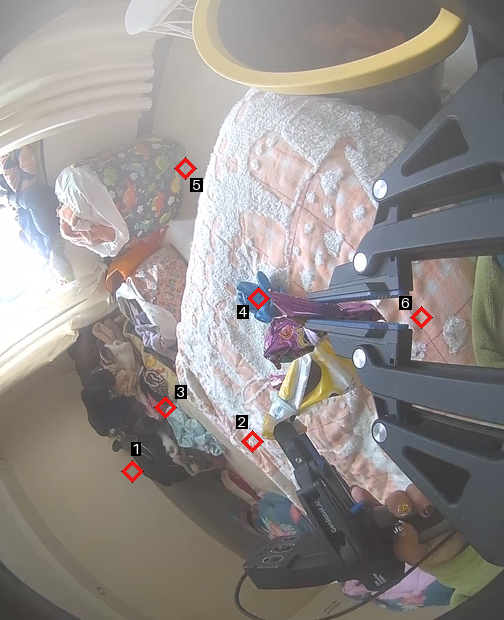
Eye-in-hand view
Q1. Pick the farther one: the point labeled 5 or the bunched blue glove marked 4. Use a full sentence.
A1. Of the point labeled 5 and the bunched blue glove marked 4, the one with the larger depth is the point labeled 5.

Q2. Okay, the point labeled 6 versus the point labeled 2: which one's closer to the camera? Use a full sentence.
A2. In the comparison between the point labeled 6 and the point labeled 2, the closer to the camera is the point labeled 6.

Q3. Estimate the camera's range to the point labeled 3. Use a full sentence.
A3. The distance between the lens and the point labeled 3 is 1512 mm.

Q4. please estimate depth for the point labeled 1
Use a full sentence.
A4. Measured from the camera, the point labeled 1 is 1648 mm away.

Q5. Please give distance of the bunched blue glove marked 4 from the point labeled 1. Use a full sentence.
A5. The bunched blue glove marked 4 and the point labeled 1 sit about 2375 mm from each other.

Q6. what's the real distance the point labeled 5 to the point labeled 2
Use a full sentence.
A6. Going straight from the point labeled 5 to the point labeled 2 covers 1166 mm.

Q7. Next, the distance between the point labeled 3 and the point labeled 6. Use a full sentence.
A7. Between the point labeled 3 and the point labeled 6, the distance is 1699 mm.

